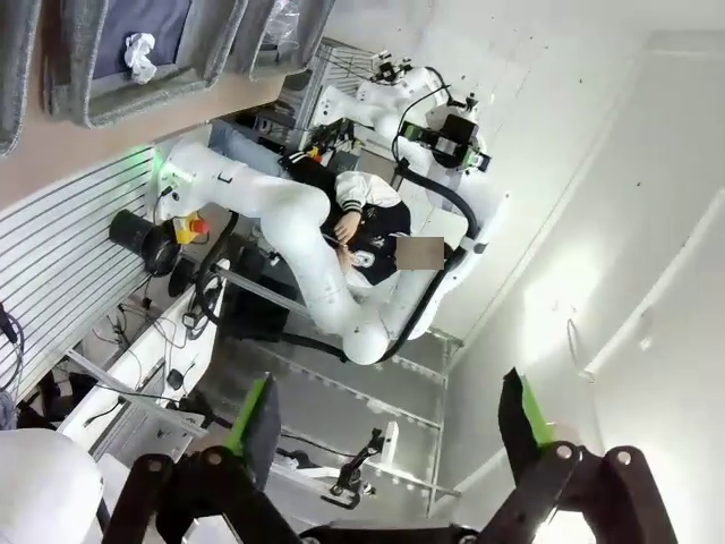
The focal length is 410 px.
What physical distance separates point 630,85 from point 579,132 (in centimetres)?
65.9

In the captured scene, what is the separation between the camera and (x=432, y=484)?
3364 mm

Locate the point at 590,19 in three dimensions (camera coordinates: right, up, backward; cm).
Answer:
(181.9, 209.7, -250.2)

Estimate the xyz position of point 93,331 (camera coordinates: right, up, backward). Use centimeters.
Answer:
(-69.1, -13.4, -87.4)

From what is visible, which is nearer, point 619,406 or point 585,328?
point 619,406

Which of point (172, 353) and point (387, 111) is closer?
point (172, 353)

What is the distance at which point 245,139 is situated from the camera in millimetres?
1781

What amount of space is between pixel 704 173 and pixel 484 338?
283.4 centimetres

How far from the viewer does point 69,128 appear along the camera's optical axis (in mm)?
380

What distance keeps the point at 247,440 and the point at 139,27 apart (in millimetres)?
530

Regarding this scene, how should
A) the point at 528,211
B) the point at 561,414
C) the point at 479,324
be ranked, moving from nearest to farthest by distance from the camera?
the point at 561,414
the point at 528,211
the point at 479,324

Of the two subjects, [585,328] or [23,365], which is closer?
[23,365]

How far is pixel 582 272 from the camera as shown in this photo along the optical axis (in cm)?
273.7

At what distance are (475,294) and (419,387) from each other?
1124mm

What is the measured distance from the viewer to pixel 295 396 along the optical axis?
3.494 m

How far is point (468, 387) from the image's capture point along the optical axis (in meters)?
3.969

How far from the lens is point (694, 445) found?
1.151m

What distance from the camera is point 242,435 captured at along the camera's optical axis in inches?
4.13

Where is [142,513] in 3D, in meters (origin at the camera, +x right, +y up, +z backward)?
(-0.052, -0.055, -0.074)

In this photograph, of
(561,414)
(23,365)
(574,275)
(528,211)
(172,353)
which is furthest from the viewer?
(528,211)

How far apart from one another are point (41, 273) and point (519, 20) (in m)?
3.450

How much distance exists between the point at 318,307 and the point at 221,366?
2.751 metres

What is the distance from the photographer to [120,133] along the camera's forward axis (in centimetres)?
48.8
